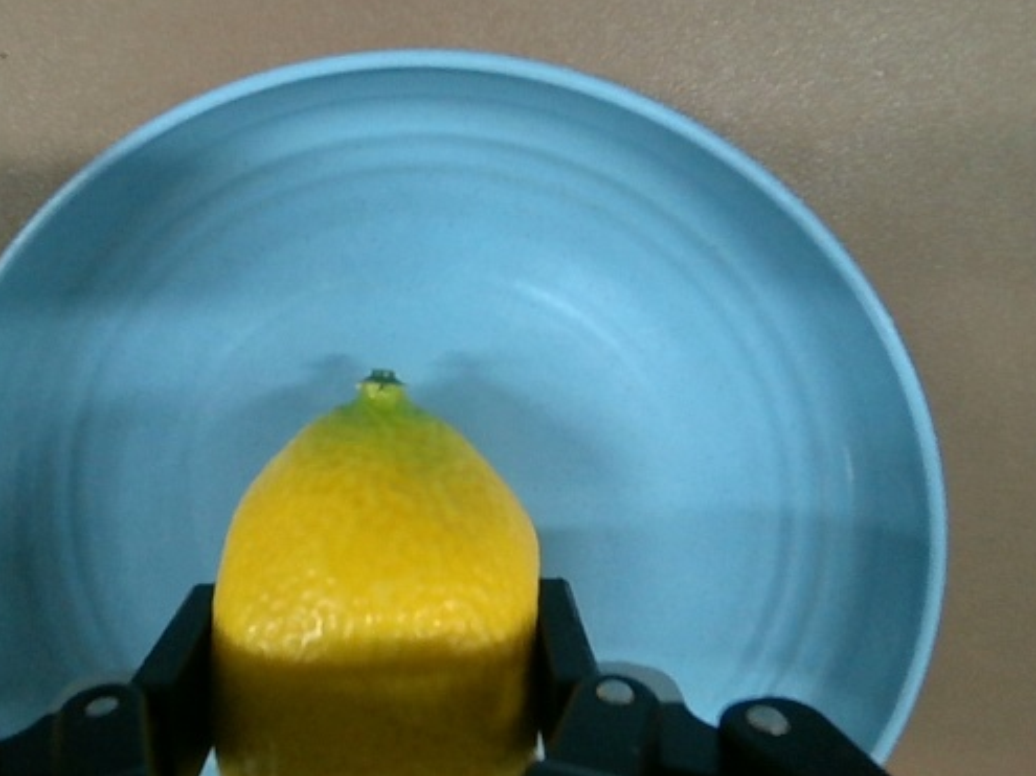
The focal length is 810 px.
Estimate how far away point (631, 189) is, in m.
0.15
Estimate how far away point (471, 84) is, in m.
0.14
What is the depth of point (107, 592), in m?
0.18
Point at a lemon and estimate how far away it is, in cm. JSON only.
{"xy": [371, 641], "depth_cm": 11.8}
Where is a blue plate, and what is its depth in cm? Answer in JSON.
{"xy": [580, 275], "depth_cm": 16.3}
